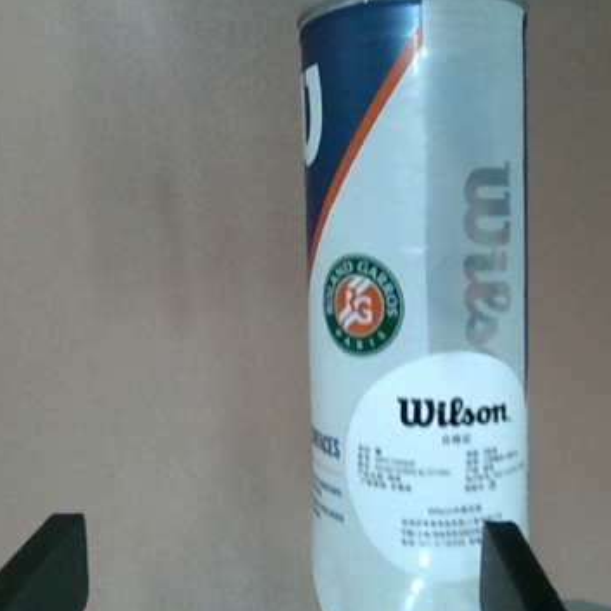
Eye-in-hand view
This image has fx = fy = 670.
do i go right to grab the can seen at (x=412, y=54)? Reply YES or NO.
YES
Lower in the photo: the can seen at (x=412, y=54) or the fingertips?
The fingertips are lower in the photo.
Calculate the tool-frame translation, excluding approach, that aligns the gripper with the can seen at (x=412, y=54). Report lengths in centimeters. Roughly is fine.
It's 3 centimeters to the right and 13 centimeters up.
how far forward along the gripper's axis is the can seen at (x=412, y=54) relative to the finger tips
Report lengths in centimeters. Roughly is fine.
That'd be 4 centimeters.
